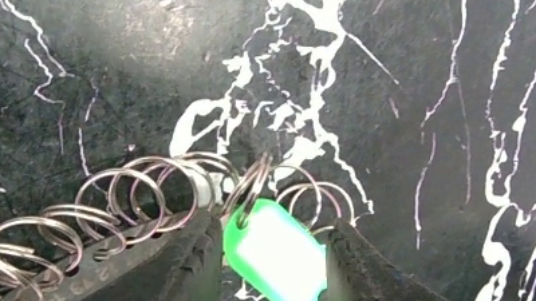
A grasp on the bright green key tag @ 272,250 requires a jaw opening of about 0.02 m.
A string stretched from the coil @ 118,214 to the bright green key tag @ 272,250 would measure 0.04 m.
